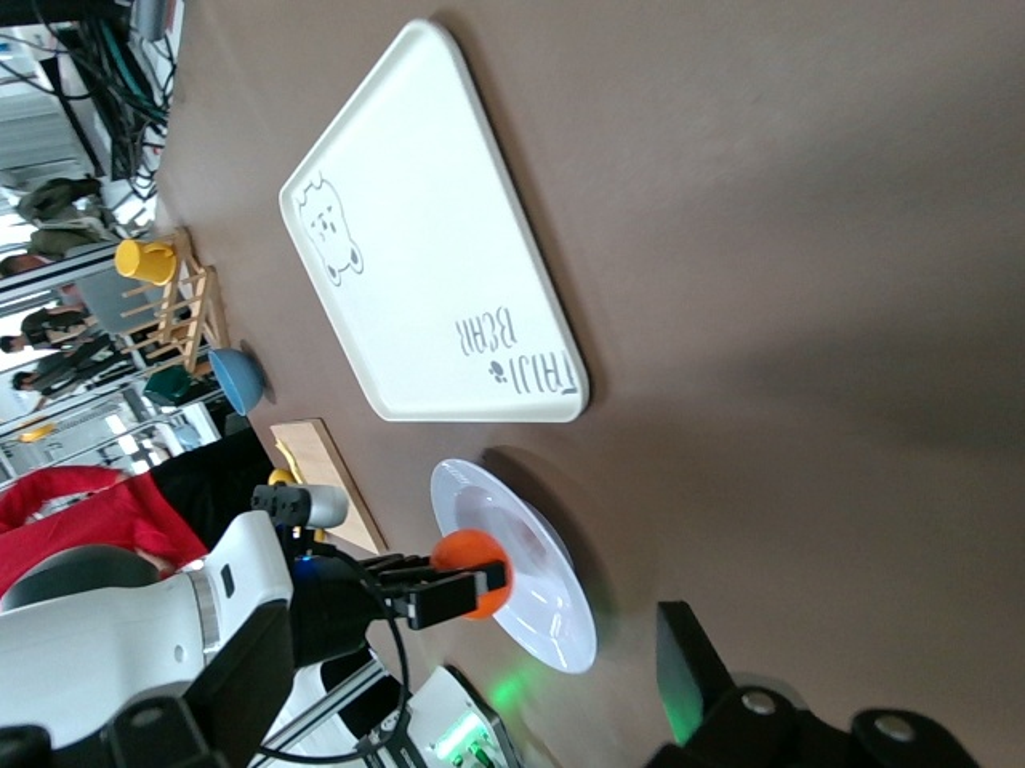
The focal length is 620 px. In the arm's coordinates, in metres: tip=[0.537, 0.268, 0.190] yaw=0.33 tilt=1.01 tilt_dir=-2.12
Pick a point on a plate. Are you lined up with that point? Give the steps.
Plate: pixel (546, 615)
Going straight down, the gripper lands at: (836, 342)
Gap right in the image ≈ -0.141 m
Gap up in the image ≈ -0.371 m
Image right, in the arm's axes = (cos(yaw), sin(yaw)) = (cos(0.33), sin(0.33)) = (0.946, 0.324)
Image up, in the arm's axes = (-sin(yaw), cos(yaw)) = (-0.324, 0.946)
Move = gap right · image right + gap up · image up = -0.141 · (0.946, 0.324) + (-0.371) · (-0.324, 0.946) = (-0.013, -0.397) m
Goal = tip + move = (0.537, 0.268) + (-0.013, -0.397) = (0.524, -0.129) m
Length of the move = √((-0.013)² + (-0.397)²) = 0.397 m
Lined up (within 0.02 m)? 0.397 ≥ 0.02, so no
